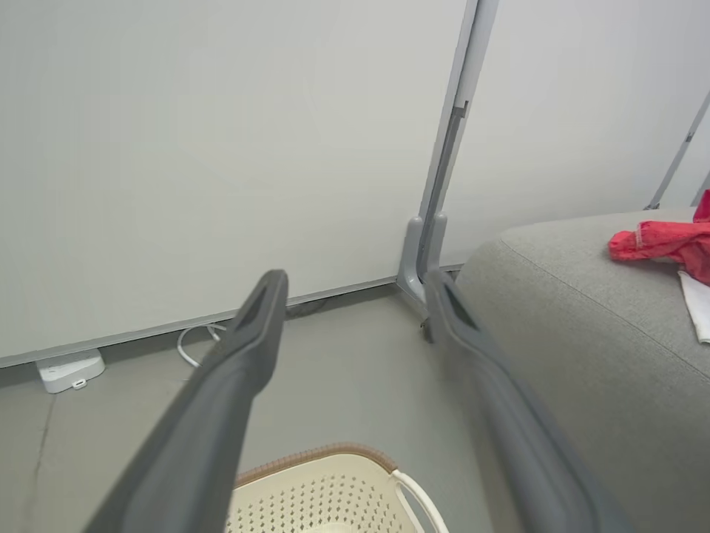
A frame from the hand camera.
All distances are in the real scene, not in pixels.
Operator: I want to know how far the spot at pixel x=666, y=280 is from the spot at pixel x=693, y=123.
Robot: 117.6 cm.
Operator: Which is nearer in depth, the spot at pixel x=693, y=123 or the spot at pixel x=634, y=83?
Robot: The spot at pixel x=634, y=83.
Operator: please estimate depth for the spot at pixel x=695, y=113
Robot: 119.3 cm.
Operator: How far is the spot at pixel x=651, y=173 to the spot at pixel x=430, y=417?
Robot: 128.6 cm.
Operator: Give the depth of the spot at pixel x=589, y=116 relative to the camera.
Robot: 93.9 cm.
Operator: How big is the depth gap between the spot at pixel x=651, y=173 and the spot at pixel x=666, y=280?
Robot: 82.0 cm.
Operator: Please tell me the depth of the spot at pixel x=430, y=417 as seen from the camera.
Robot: 67.7 cm.
